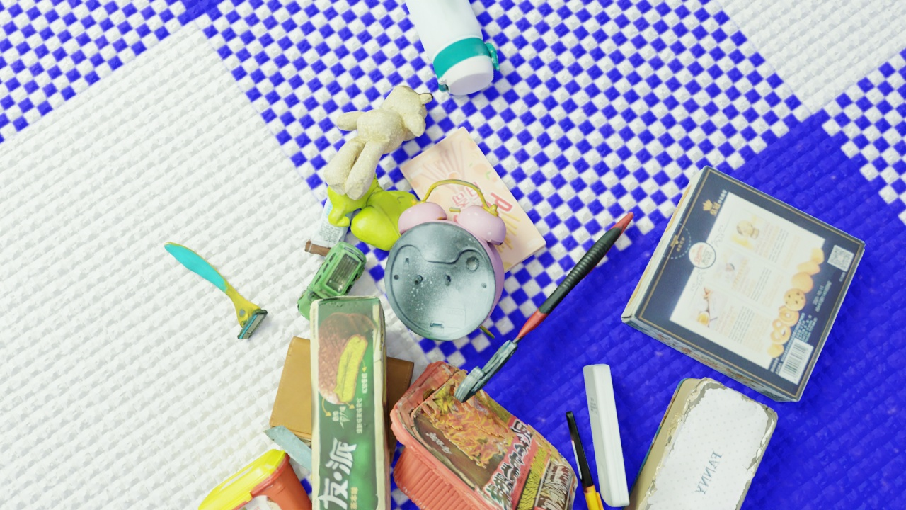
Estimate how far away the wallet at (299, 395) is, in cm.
66.3
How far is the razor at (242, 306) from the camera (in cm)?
68.6
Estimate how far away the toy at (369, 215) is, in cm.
68.4
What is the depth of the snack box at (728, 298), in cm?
66.8
